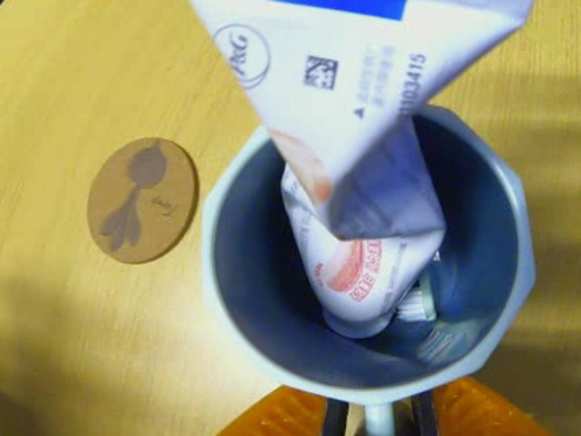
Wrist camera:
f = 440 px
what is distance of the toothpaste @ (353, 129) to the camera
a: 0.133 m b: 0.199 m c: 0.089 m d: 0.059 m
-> d
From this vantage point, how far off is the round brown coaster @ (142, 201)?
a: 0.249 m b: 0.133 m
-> a
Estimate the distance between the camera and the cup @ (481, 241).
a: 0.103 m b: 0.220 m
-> a
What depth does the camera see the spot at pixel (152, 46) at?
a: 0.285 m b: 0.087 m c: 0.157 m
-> a
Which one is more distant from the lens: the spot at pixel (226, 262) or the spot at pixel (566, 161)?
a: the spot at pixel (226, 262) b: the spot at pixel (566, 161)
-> b
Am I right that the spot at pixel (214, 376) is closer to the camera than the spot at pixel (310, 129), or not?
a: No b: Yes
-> a
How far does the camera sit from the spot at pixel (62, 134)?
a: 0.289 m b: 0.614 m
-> a
